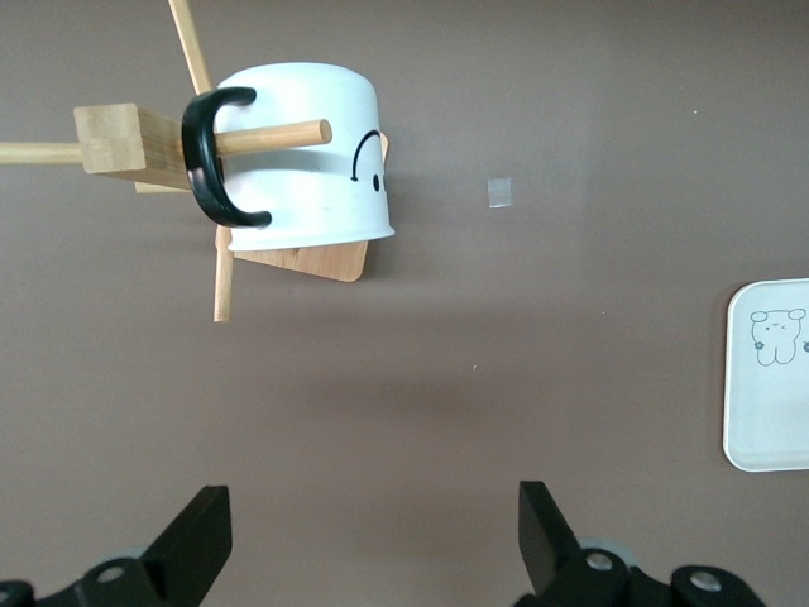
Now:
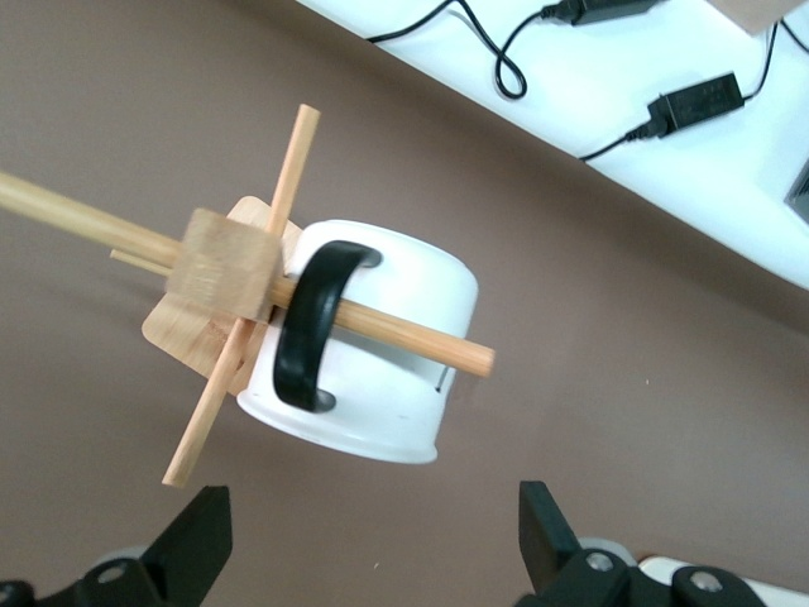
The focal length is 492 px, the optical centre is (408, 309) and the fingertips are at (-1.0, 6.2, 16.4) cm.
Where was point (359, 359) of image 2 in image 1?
[273, 177]
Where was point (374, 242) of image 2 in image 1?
[249, 79]
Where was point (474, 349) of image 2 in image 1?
[310, 124]
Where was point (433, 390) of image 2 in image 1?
[349, 180]
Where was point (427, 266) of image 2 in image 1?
[299, 80]
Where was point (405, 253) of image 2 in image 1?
[278, 78]
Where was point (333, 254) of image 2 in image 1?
[200, 102]
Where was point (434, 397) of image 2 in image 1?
[352, 186]
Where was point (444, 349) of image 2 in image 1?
[287, 134]
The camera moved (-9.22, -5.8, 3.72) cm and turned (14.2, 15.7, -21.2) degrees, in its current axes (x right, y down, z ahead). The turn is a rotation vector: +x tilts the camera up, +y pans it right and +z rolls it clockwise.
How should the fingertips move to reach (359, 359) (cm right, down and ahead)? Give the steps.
Same point in image 1: (273, 177)
Lens distortion: small
Corrected for the turn = (273, 177) rotated by (-14.2, -15.7, 21.2) degrees = (167, 226)
Disparity in x = 167 - 359 = -192 px
Pixels from centre = 167 - 408 = -241 px
Depth = (focal length · move right - pixels from centre · move ahead) / disparity = (492 · (-9.22) - (-241) · 3.72) / (-192) = (-4536.24 - (-896.52)) / (-192) = -3639.72 / (-192) = 19.0 cm
Right of the camera = (x - centre x) · depth / focal length = (359 - 408) · 19.0 / 492 = -1.9 cm
Down from the camera = (y - centre y) · depth / focal length = (359 - 309) · 19.0 / 492 = 1.9 cm
From the fingertips = (right, down, depth) - fingertips = (-1.9, 1.9, 19.0) - (-1.0, 6.2, 16.4) = (-0.9, -4.3, 2.6) cm
Between the fingers? no
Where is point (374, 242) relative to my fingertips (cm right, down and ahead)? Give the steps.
Same point in image 1: (249, 79)
Lens distortion: small
Corrected for the turn = (249, 79) rotated by (-14.2, -15.7, 21.2) degrees = (188, 131)
Disparity in x = 188 - 374 = -186 px
Pixels from centre = 188 - 408 = -220 px
Depth = (focal length · move right - pixels from centre · move ahead) / disparity = (492 · (-9.22) - (-220) · 3.72) / (-186) = (-4536.24 - (-818.4)) / (-186) = -3717.84 / (-186) = 20.0 cm
Right of the camera = (x - centre x) · depth / focal length = (374 - 408) · 20.0 / 492 = -1.4 cm
Down from the camera = (y - centre y) · depth / focal length = (242 - 309) · 20.0 / 492 = -2.7 cm
From the fingertips = (right, down, depth) - fingertips = (-1.4, -2.7, 20.0) - (-1.0, 6.2, 16.4) = (-0.4, -8.9, 3.6) cm
Between the fingers? no
